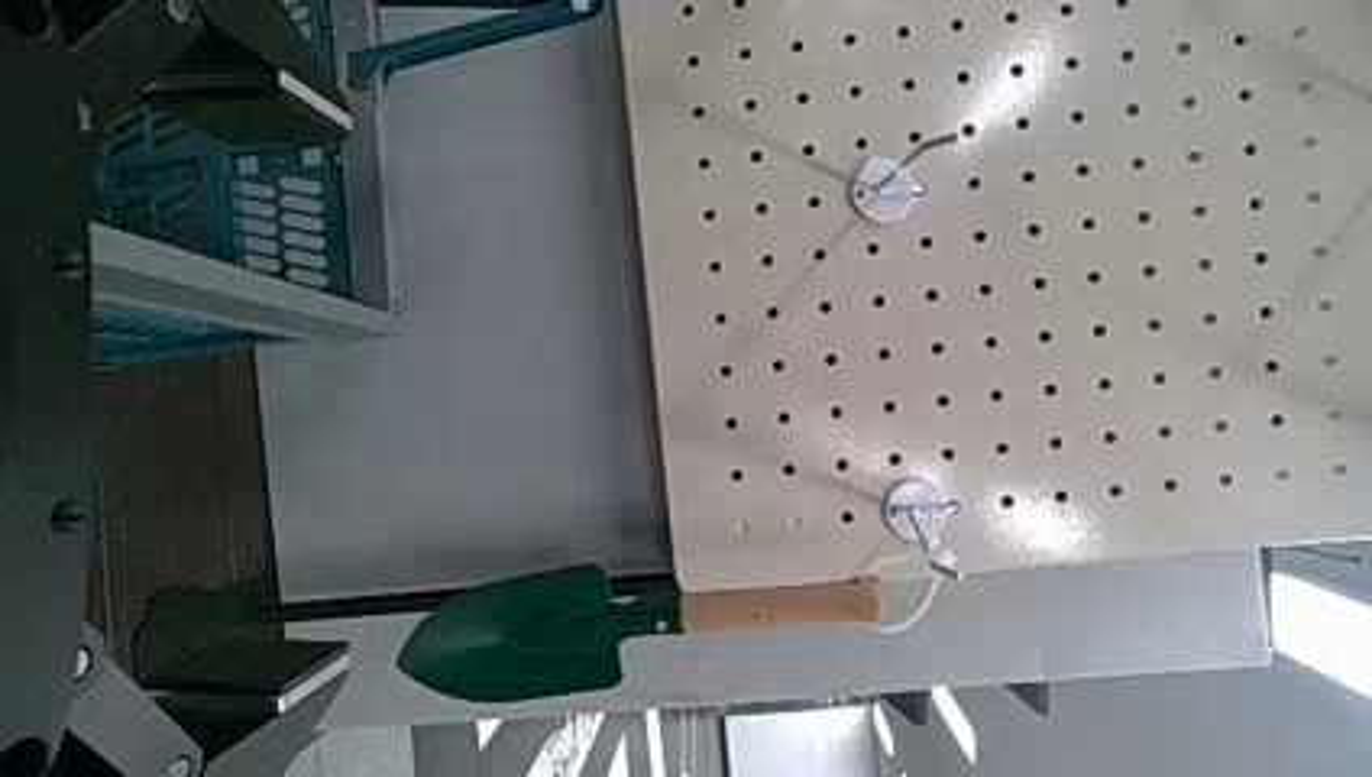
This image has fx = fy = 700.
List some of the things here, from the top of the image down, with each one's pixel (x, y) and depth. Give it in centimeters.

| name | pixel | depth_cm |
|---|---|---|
| teal plastic basket | [279, 212] | 32.7 |
| white pegboard | [1092, 273] | 37.5 |
| white hook | [917, 513] | 38.0 |

